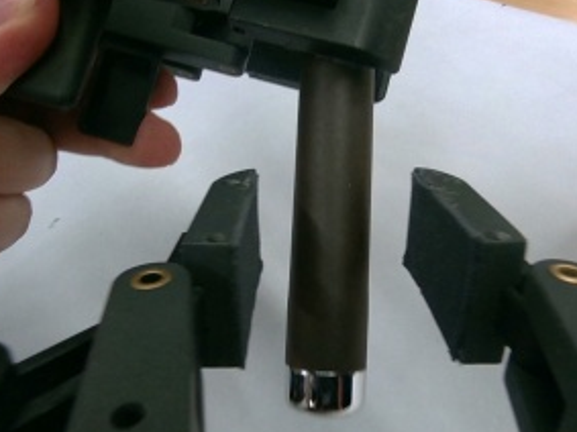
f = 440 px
Straight-line distance, the brush handle near [331, 225] to the spot at pixel [429, 86]: 23 cm.
Measured from the camera, the closer of the brush handle near [331, 225] and the spot at pixel [539, 25] is the brush handle near [331, 225].
The vector from the spot at pixel [241, 388] to the spot at pixel [423, 267] has a length of 11 cm.
distance from the spot at pixel [56, 62] to the spot at pixel [539, 25] is roughly 34 cm
Measured from the camera, the spot at pixel [429, 86] is 30 cm away.
